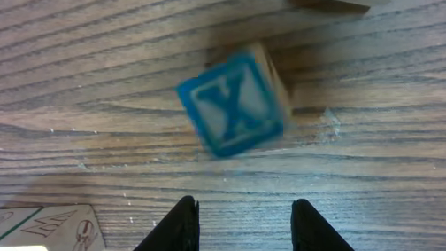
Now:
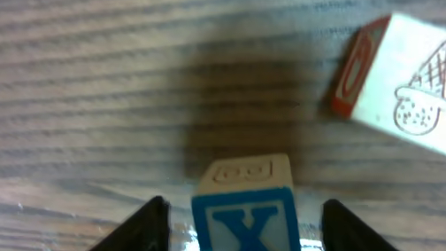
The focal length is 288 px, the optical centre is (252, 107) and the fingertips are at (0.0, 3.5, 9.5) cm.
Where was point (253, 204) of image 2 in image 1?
[225, 75]
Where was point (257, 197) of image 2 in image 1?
[227, 68]
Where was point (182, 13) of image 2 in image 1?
out of view
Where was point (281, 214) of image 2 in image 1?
[253, 77]
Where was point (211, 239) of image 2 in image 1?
[204, 119]
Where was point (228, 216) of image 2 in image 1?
[211, 91]
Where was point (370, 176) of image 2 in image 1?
[344, 55]
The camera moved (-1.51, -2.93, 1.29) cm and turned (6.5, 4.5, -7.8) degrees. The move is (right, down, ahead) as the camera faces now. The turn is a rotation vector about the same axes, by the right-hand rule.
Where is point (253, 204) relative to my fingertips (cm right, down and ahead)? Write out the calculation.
Same point in image 1: (225, 75)
Lens distortion: small
Corrected for the turn = (225, 75) rotated by (-6.5, -4.5, 7.8) degrees = (205, 103)
Parallax in y = 103 - 204 = -101 px
Pixels from centre = 103 - 107 = -4 px
Depth = (focal length × move down - pixels from centre × move ahead) / parallax = (288 × (-2.93) - (-4) × 1.29) / (-101) = (-843.84 - (-5.16)) / (-101) = -838.68 / (-101) = 8.3 cm
Right of the camera = (x - centre x) × depth / focal length = (253 - 252) × 8.3 / 288 = 0.0 cm
Down from the camera = (y - centre y) × depth / focal length = (204 - 107) × 8.3 / 288 = 2.8 cm
From the fingertips = (right, down, depth) - fingertips = (0.0, 2.8, 8.3) - (0.0, 3.5, 9.5) = (0.0, -0.7, -1.2) cm
Is that point where the fingertips would close? maybe
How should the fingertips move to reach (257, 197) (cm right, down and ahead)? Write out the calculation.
Same point in image 1: (227, 68)
Lens distortion: small
Corrected for the turn = (227, 68) rotated by (-6.5, -4.5, 7.8) degrees = (208, 96)
Parallax in y = 96 - 197 = -101 px
Pixels from centre = 96 - 107 = -11 px
Depth = (focal length × move down - pixels from centre × move ahead) / parallax = (288 × (-2.93) - (-11) × 1.29) / (-101) = (-843.84 - (-14.19)) / (-101) = -829.65 / (-101) = 8.2 cm
Right of the camera = (x - centre x) × depth / focal length = (257 - 252) × 8.2 / 288 = 0.1 cm
Down from the camera = (y - centre y) × depth / focal length = (197 - 107) × 8.2 / 288 = 2.6 cm
From the fingertips = (right, down, depth) - fingertips = (0.1, 2.6, 8.2) - (0.0, 3.5, 9.5) = (0.1, -0.9, -1.3) cm
Is that point where the fingertips would close? maybe
